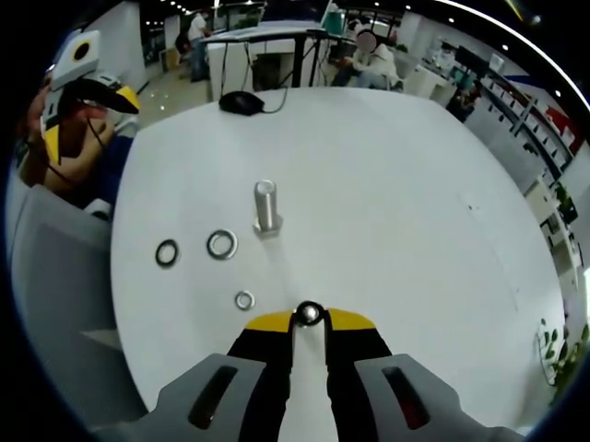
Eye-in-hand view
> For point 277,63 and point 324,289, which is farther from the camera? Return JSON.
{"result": "point 277,63"}
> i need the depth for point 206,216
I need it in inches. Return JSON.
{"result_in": 8.5}
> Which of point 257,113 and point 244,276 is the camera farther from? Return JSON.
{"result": "point 257,113"}
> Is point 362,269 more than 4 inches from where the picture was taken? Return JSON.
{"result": true}
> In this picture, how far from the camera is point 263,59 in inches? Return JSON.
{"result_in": 63.2}
